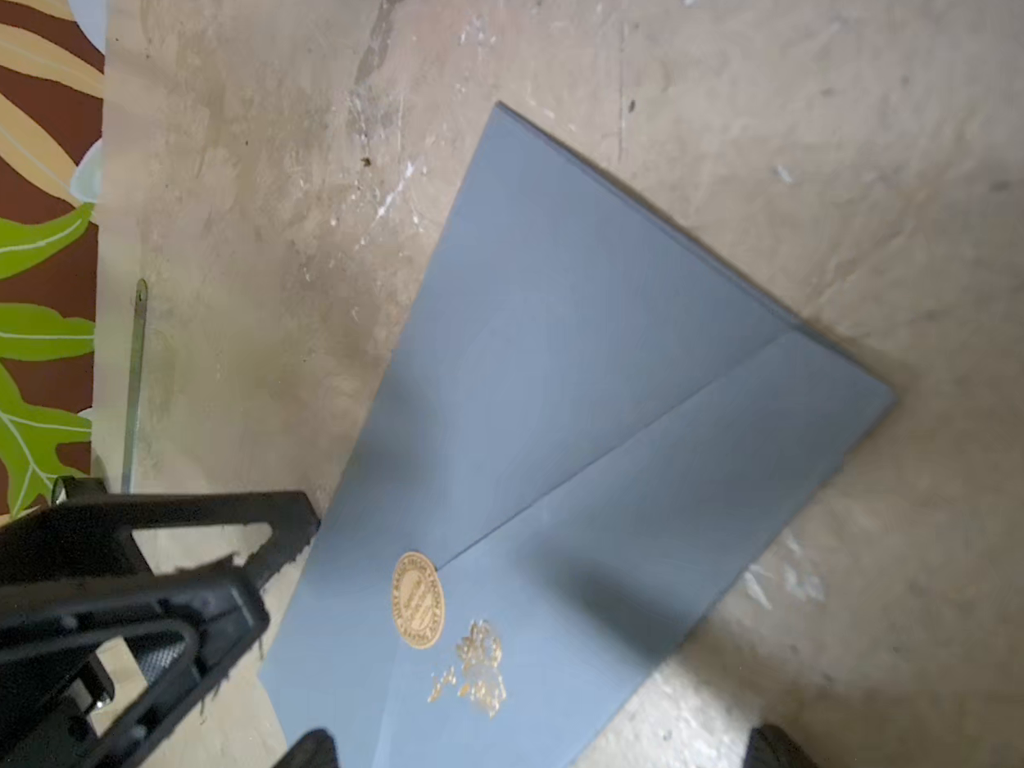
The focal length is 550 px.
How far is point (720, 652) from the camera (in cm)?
10.2
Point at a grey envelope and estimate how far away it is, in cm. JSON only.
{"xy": [616, 417], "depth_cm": 11.3}
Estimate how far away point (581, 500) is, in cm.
11.9
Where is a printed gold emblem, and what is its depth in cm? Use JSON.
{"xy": [419, 592], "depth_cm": 15.7}
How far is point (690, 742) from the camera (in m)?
0.107
